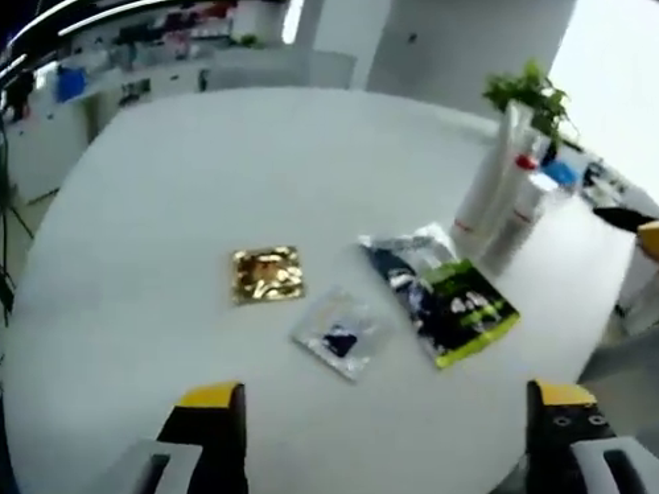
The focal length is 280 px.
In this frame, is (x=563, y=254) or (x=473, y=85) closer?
(x=563, y=254)

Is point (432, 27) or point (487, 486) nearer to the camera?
point (487, 486)

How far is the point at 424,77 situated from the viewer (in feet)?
8.173

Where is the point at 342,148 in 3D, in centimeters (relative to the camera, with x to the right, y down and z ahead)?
(2.0, -18.4, 50.3)

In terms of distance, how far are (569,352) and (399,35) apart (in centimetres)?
351.2

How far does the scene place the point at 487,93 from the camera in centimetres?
82.3

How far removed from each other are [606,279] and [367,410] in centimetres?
51.7

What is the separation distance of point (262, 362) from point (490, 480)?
0.189 metres

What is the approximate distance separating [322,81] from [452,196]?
1.704 metres

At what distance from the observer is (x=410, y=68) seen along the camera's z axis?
259.1 centimetres

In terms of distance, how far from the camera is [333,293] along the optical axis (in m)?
0.243

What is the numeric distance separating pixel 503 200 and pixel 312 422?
298mm

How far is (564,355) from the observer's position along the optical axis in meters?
0.204

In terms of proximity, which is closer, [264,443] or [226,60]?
[264,443]

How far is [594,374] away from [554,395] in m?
0.254

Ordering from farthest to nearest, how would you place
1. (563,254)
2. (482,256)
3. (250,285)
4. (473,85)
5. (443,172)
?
(473,85) → (443,172) → (563,254) → (482,256) → (250,285)

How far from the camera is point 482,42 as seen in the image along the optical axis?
71.19 inches

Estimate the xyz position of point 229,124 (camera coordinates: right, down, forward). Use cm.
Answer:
(-23.1, -26.9, 55.4)

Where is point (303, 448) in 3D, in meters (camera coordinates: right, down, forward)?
(-0.022, 0.124, 0.143)

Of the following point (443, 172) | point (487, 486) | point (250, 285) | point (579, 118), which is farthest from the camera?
point (579, 118)

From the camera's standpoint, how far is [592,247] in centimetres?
41.1

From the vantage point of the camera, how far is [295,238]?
29.3 cm

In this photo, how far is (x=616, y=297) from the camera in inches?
11.38
